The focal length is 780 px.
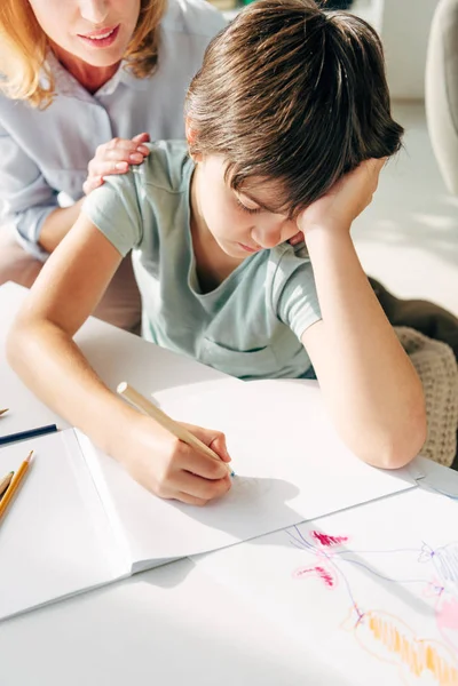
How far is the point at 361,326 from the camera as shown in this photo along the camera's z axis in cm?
77

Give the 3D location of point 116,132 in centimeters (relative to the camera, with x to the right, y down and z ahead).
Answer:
(-18, -33, 123)

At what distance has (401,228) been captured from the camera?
249 cm

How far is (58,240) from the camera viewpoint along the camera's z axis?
1231 millimetres

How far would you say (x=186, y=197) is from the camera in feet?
3.18

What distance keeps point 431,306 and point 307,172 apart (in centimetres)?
69

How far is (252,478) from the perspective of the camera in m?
0.68

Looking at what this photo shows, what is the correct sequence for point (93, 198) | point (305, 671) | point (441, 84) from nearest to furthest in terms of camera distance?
1. point (305, 671)
2. point (93, 198)
3. point (441, 84)

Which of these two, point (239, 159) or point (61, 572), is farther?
point (239, 159)

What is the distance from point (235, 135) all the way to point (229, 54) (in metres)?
0.09

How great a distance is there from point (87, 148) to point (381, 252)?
4.32 feet

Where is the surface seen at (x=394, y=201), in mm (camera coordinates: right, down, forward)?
(562, -481, 2650)

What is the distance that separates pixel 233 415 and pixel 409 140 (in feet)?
8.52

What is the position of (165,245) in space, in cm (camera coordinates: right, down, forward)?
(-8, -12, 98)

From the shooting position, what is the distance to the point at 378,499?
66cm

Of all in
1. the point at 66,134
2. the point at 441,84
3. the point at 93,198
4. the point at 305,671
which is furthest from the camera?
the point at 441,84

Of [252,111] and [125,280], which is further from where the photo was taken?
[125,280]

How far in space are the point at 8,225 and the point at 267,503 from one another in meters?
0.86

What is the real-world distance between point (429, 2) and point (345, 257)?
9.62ft

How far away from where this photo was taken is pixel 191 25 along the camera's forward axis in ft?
3.98

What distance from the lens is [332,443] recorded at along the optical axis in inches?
29.0

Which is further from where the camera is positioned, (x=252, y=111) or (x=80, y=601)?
(x=252, y=111)

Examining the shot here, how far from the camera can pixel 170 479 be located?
2.12 feet
